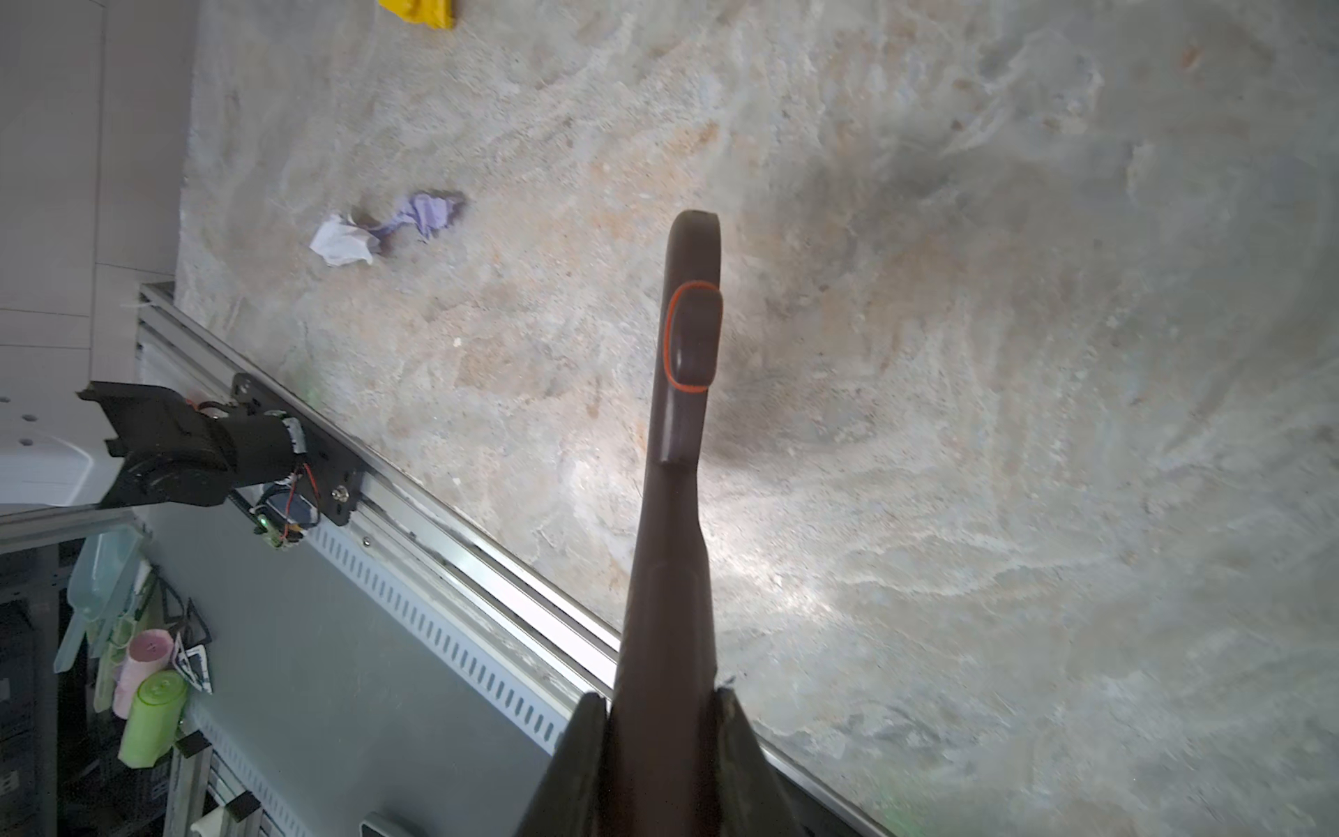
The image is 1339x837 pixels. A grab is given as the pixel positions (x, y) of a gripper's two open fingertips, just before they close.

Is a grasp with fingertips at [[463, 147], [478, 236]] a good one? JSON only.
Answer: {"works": false, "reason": "misses"}

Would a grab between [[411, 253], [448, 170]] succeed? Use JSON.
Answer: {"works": true}

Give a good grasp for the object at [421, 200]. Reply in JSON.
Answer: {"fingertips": [[421, 186], [434, 246]]}

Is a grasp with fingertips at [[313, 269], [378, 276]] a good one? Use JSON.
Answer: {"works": false, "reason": "slips"}

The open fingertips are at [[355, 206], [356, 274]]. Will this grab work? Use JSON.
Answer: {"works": true}

